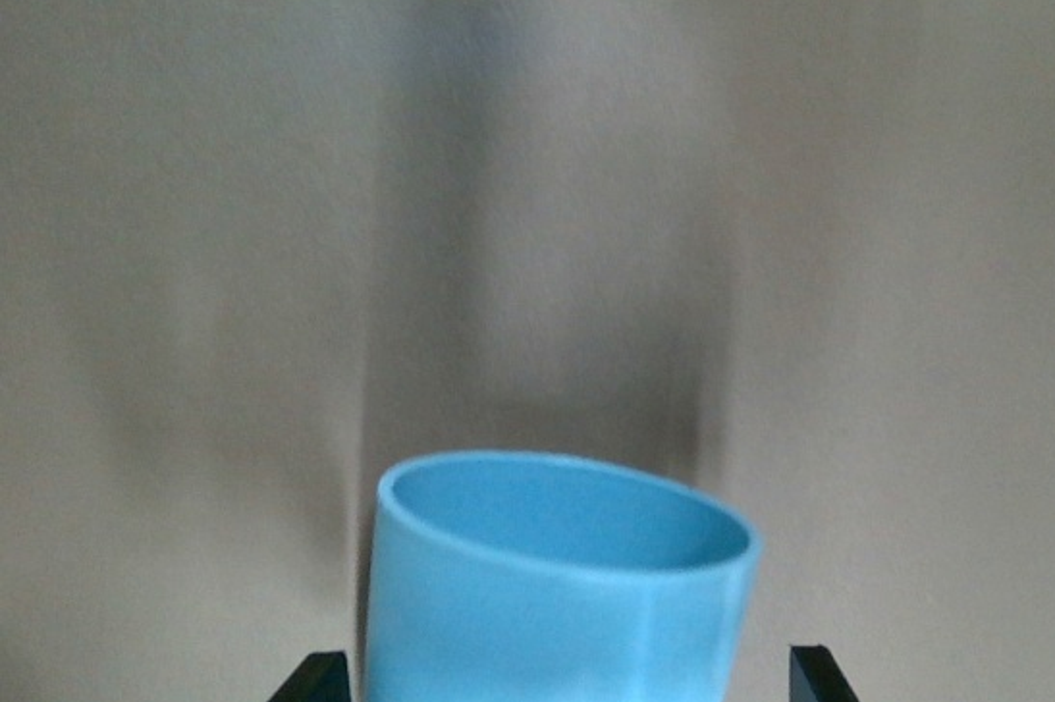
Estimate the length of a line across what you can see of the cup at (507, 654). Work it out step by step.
Real span ≈ 7.0 cm
Edge pixels: (367, 649), (729, 664)
Apparent span = √((729 - 367)² + (664 - 649)²) = 362 px
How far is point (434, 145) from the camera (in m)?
0.176
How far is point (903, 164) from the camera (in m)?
0.203
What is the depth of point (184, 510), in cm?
16.8
